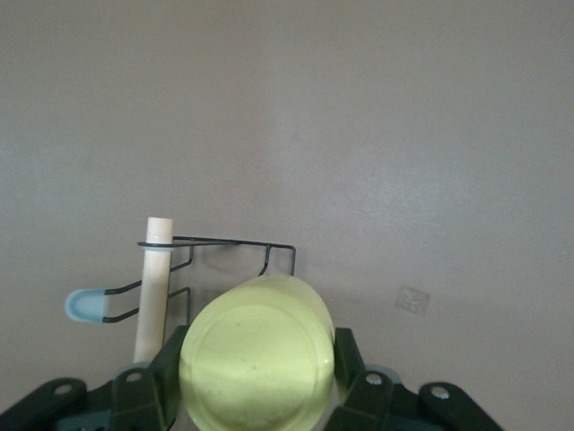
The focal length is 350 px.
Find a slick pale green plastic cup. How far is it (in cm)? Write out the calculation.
Position in the image: (256, 363)
Endpoints: (181, 352), (333, 352)
Size in pixels = 333 - 181 = 152 px
Actual size: about 5.4 cm
Distance = focal length * actual size / size in pixels = 350 * 5.4 / 152 = 12.4 cm
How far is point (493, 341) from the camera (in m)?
0.327
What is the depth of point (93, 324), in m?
0.363
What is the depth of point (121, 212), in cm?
36.8
